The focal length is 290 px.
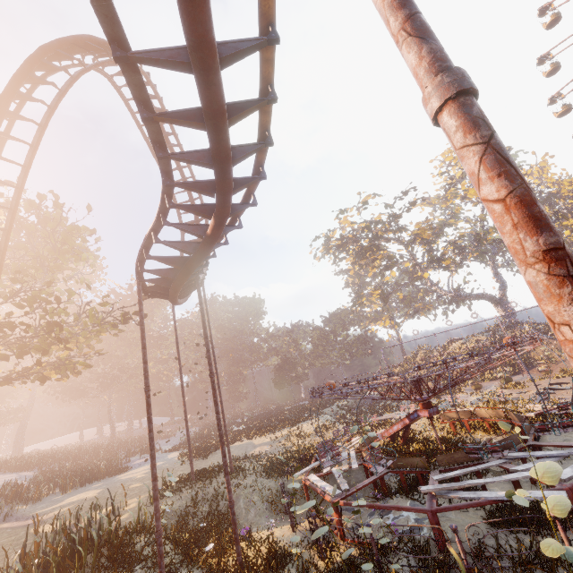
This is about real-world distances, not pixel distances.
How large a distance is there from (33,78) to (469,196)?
49777 millimetres

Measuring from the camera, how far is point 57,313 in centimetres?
1611

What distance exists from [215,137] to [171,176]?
2258 millimetres

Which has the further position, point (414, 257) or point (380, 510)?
point (414, 257)

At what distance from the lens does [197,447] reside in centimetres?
2866

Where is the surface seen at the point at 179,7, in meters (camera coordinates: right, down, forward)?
(-1.16, -3.02, 3.11)

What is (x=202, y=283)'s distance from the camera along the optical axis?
1906cm

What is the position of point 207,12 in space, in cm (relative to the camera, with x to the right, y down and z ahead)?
(-87, -301, 315)

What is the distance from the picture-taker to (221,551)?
923 cm

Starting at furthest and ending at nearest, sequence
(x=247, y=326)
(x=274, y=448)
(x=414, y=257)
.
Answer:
(x=247, y=326) → (x=414, y=257) → (x=274, y=448)

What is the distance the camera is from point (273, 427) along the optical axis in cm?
2812

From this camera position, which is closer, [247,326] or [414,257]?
[414,257]

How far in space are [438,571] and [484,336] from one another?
127 ft

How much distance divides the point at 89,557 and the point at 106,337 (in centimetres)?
5309

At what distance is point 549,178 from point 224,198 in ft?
236

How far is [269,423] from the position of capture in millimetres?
33469

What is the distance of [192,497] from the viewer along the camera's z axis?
13445 millimetres

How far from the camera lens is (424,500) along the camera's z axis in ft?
30.8

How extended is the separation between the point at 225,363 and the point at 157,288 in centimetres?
5914

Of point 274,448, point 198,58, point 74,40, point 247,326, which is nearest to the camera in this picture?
point 198,58

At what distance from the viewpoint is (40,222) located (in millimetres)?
18109

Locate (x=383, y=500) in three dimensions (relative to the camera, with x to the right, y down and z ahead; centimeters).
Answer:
(360, 791, 1062)

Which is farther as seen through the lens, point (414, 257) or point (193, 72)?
point (414, 257)
